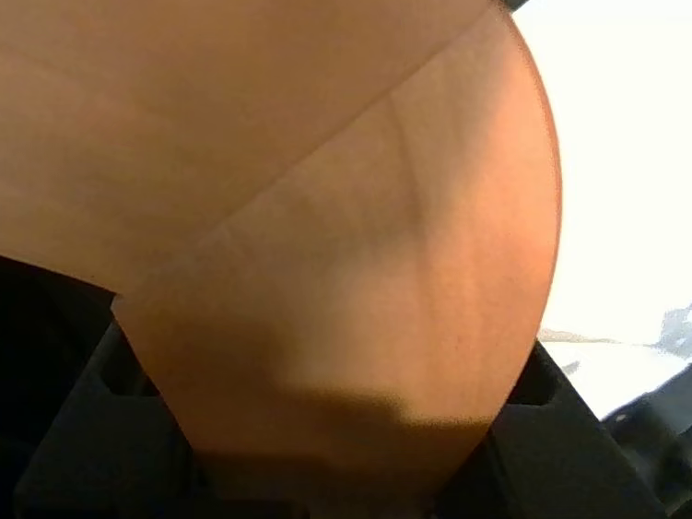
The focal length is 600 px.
**Question:** camera to the point at [615, 134] longer than camera to the point at [534, 478]?
**Answer:** Yes

**Question:** In this picture, how far from the camera is the point at [562, 38]?
**Answer:** The distance from the camera to the point at [562, 38] comes out to 21.2 centimeters.

**Question:** For the log: distance between the point at [579, 150] and the point at [562, 38]?
**Answer:** The straight-line distance between the point at [579, 150] and the point at [562, 38] is 4.4 centimeters.

**Question:** How far from the camera would you say the point at [579, 150] is?
**Answer:** Seen from the camera, the point at [579, 150] lies at a depth of 23.8 centimeters.

**Question:** What's the distance from my viewpoint to the point at [574, 121]?
**Answer:** The camera is separated from the point at [574, 121] by 23.1 centimeters.

**Question:** Range to the point at [581, 424]?
**Answer:** The distance between the lens and the point at [581, 424] is 8.2 centimeters.

**Question:** Depth of the point at [584, 432] from the viewer?
**Answer:** In this image, the depth of the point at [584, 432] is roughly 8.2 centimeters.

**Question:** Length of the straight line joining the point at [534, 478] and the point at [581, 424]?
**Answer:** The segment joining the point at [534, 478] and the point at [581, 424] has a length of 1.2 centimeters.

